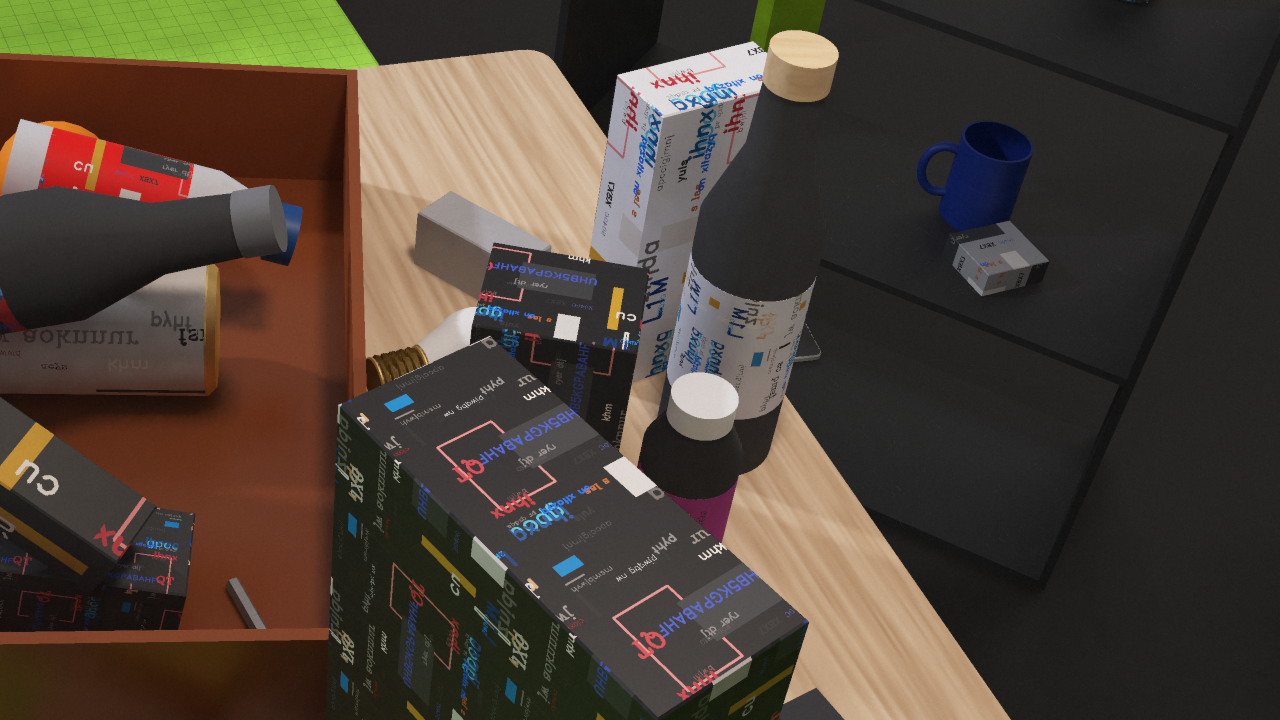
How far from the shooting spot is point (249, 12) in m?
1.146

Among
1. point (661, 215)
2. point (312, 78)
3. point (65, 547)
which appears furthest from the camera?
point (312, 78)

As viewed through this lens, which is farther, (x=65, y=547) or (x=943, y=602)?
(x=943, y=602)

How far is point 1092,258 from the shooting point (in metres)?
1.920

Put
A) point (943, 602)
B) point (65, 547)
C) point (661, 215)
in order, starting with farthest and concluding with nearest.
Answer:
point (943, 602)
point (661, 215)
point (65, 547)

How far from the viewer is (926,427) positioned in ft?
7.011

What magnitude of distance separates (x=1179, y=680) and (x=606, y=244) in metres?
1.248

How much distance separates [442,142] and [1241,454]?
1447 millimetres

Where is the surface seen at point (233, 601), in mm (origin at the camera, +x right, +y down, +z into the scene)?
(-179, 106, 779)

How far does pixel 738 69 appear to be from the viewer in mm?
849

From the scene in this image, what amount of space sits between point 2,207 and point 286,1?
0.442 m

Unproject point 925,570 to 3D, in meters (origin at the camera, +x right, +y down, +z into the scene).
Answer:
(0.318, 0.235, 1.972)

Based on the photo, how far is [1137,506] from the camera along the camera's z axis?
6.888ft

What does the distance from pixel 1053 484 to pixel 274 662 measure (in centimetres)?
154.4

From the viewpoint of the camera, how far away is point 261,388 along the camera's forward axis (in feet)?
2.891

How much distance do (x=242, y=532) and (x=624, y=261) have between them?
0.226m

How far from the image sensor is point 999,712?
31.40 inches

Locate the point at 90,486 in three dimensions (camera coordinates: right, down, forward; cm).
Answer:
(-21.6, 5.0, 69.6)

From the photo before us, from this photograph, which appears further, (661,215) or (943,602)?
(943,602)

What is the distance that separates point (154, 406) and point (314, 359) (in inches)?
3.33

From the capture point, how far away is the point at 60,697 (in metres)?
0.682

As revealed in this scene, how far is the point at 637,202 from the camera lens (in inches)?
33.44
